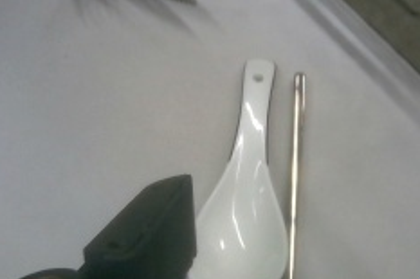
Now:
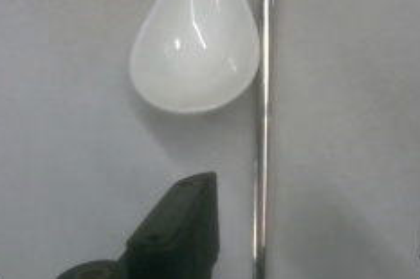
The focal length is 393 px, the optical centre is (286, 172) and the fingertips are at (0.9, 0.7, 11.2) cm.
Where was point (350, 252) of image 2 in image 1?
out of view
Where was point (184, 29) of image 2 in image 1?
[228, 232]
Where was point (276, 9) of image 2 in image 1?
[301, 212]
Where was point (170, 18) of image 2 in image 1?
[217, 220]
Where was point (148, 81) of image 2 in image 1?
[199, 274]
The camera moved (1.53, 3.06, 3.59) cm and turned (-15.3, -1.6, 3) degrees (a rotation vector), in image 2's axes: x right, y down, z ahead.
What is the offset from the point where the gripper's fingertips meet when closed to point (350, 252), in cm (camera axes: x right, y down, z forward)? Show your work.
In image 1: out of view, so can't triangulate
Estimated depth ~ 13.9 cm
Right of the camera = (x - centre x) * depth / focal length = (350 - 286) * 13.9 / 393 = 2.3 cm
Down from the camera = (y - centre y) * depth / focal length = (252 - 172) * 13.9 / 393 = 2.8 cm
Offset = (right, down, depth) - fingertips = (2.3, 2.8, 13.9) - (0.9, 0.7, 11.2) = (1.4, 2.1, 2.7) cm
Between the fingers? no
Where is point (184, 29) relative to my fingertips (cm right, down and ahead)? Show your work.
In image 1: (228, 232)
Lens distortion: small
Without the rotation = (228, 232) rotated by (15.3, 1.6, -3) degrees = (240, 129)
Parallax in y = 129 - 29 = 100 px
Pixels from centre = 129 - 172 = -43 px
Depth = (focal length * move down - pixels from centre * move ahead) / parallax = (393 * 3.06 - (-43) * 3.59) / 100 = (1202.58 - (-154.37)) / 100 = 1356.95 / 100 = 13.6 cm
Right of the camera = (x - centre x) * depth / focal length = (184 - 286) * 13.6 / 393 = -3.5 cm
Down from the camera = (y - centre y) * depth / focal length = (29 - 172) * 13.6 / 393 = -4.9 cm
Offset = (right, down, depth) - fingertips = (-3.5, -4.9, 13.6) - (0.9, 0.7, 11.2) = (-4.4, -5.6, 2.4) cm
Between the fingers? no
